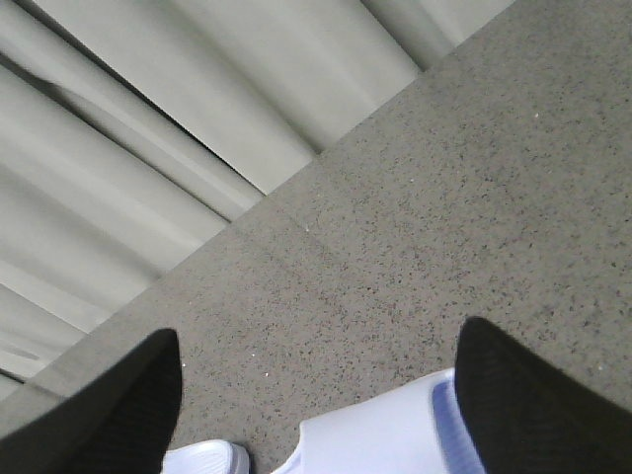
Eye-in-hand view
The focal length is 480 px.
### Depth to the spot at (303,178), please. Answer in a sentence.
As far as I can tell, the spot at (303,178) is 63.2 cm from the camera.

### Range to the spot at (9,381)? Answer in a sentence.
The spot at (9,381) lies at roughly 97.0 cm from the camera.

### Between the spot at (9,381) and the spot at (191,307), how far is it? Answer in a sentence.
The direct distance between the spot at (191,307) and the spot at (9,381) works out to 59.9 cm.

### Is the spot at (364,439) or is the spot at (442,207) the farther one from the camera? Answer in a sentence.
From the camera's viewpoint, the farther of the spot at (364,439) and the spot at (442,207) is the spot at (442,207).

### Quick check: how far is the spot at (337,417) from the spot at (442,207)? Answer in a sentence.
The spot at (337,417) and the spot at (442,207) are 19.8 cm apart.

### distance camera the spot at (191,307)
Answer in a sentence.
From the viewpoint of this photo, the spot at (191,307) is 63.2 cm away.

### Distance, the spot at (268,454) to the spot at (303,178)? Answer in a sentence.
A string stretched from the spot at (268,454) to the spot at (303,178) would measure 35.4 cm.

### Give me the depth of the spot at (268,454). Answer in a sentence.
The distance between the lens and the spot at (268,454) is 37.0 cm.

